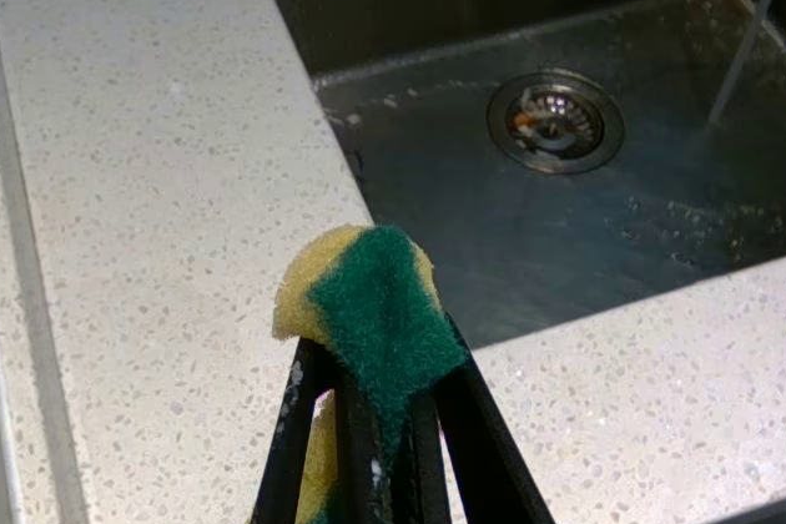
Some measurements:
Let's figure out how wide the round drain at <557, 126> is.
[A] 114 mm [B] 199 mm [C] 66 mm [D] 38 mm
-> [A] 114 mm
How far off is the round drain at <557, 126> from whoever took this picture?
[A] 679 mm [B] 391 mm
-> [A] 679 mm
